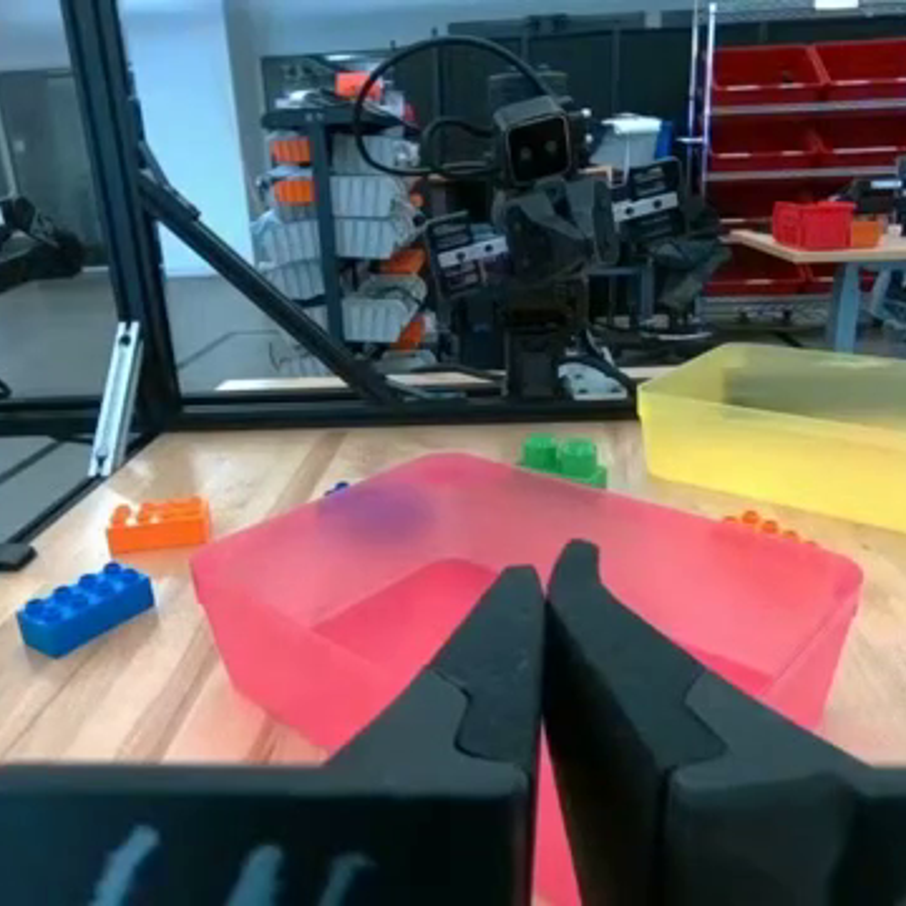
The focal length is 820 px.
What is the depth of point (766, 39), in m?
4.086
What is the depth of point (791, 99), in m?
4.034
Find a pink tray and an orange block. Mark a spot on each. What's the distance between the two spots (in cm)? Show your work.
Pink tray: pixel (341, 587), depth: about 45.4 cm
Orange block: pixel (167, 524), depth: about 54.4 cm
Offset in the image plane: about 13.2 cm
Depth offset = 54.4 - 45.4 = 9.0 cm
Straight-line distance = sqrt(offset in the image plane^2 + depth offset^2) = sqrt(13.2^2 + 9.0^2) = 16.0 cm
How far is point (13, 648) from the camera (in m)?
0.439
